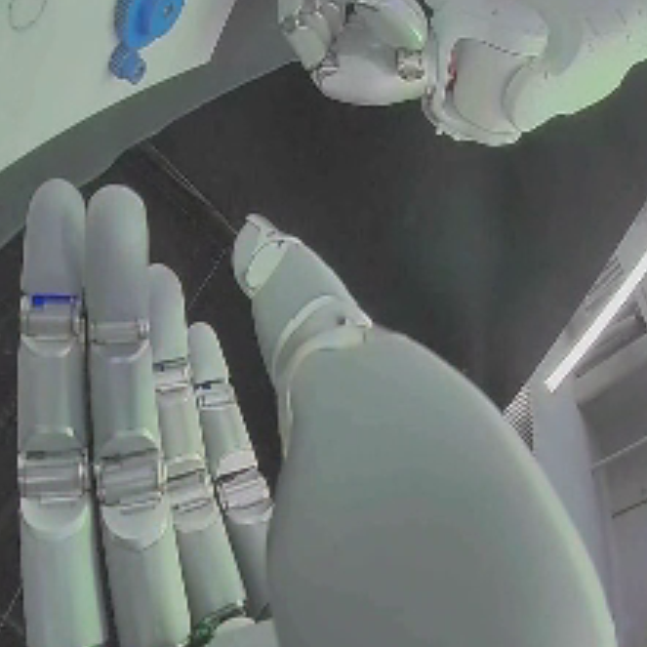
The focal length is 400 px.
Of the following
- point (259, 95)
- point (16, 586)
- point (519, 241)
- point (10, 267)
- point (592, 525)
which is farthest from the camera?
point (592, 525)

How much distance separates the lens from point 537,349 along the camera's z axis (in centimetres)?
128.8

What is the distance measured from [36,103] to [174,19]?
0.107 m

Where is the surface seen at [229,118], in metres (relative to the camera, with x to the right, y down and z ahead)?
(-0.232, -0.413, 0.936)

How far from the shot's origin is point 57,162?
10.05 inches

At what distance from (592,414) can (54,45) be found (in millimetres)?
3372

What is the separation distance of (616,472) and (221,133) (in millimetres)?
2891

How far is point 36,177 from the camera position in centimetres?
24.0

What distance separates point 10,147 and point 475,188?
1.117 meters

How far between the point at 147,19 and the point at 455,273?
108.5 centimetres

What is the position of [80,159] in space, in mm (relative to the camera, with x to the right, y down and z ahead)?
(-201, -114, 287)

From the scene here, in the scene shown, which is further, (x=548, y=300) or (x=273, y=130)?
(x=548, y=300)

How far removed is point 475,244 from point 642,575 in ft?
7.370

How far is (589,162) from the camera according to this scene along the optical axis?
1072 millimetres

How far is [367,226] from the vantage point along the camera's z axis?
1.103 m

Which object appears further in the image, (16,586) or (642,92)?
(642,92)

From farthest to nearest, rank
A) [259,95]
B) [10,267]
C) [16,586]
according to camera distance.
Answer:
[259,95], [10,267], [16,586]

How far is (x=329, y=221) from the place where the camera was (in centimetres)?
108.1

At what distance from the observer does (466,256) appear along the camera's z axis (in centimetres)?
115.9

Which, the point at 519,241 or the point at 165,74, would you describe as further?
the point at 519,241

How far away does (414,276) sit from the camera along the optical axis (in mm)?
1167

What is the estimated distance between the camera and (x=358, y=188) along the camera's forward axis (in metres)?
1.063

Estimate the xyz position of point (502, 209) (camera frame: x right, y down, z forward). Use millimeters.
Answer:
(533, -284, 1112)
